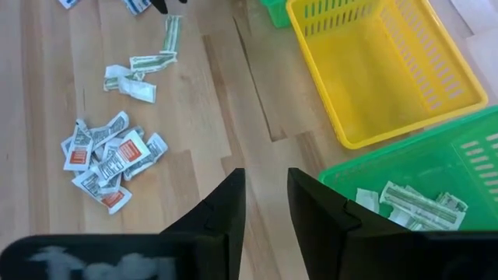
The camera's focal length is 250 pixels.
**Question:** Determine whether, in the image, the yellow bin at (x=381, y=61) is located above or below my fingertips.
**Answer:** above

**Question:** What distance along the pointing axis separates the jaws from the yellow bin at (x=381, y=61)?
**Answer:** 7.1 inches

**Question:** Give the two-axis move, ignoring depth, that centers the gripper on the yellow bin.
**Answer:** right by 5.1 inches / up by 1.5 inches

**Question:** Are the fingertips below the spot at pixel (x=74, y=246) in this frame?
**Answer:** no

